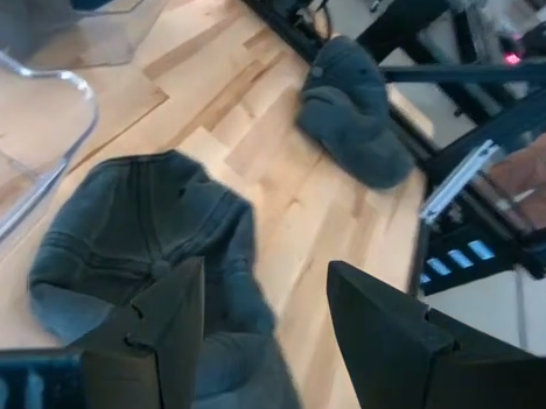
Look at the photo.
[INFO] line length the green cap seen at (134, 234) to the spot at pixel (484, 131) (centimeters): 56.7
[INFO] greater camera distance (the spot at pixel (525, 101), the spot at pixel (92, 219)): spot at pixel (525, 101)
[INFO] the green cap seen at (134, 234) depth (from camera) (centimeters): 30.5
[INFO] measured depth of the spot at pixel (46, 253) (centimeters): 23.7
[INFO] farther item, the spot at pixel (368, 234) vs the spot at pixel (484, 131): spot at pixel (484, 131)
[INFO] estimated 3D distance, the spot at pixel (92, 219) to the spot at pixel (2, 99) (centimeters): 14.3
